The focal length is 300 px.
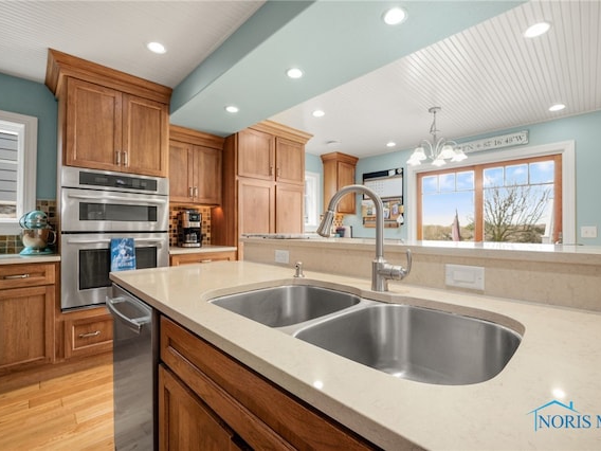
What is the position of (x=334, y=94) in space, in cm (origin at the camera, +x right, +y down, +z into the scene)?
(34, -128, 293)

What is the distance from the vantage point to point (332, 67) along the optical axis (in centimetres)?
208

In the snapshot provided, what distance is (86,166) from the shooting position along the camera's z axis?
2.45m

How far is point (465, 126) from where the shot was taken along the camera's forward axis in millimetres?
3737

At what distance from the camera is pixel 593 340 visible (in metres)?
0.60

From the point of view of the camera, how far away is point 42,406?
1.96 m

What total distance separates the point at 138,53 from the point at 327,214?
2175mm

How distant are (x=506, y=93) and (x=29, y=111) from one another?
433cm

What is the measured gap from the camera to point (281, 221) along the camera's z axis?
3.85 metres

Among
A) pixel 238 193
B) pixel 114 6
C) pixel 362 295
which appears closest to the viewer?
pixel 362 295

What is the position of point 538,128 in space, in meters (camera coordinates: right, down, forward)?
(2.86, -1.16, 3.54)

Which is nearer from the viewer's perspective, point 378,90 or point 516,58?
point 516,58

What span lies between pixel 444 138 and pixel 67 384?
490cm

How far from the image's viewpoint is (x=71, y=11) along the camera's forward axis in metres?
1.86

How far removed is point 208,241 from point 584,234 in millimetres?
4357

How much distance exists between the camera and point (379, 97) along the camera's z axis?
298 centimetres

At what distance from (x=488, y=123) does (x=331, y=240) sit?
3278 millimetres

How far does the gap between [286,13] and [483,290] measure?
1.66m

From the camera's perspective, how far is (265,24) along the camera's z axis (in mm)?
1788

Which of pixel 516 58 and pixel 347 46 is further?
pixel 516 58

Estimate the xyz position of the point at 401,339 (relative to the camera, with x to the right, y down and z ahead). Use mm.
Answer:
(320, 360, 939)

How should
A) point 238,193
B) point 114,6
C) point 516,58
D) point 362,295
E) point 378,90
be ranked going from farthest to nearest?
point 238,193, point 378,90, point 516,58, point 114,6, point 362,295

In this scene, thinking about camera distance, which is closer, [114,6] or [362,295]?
[362,295]
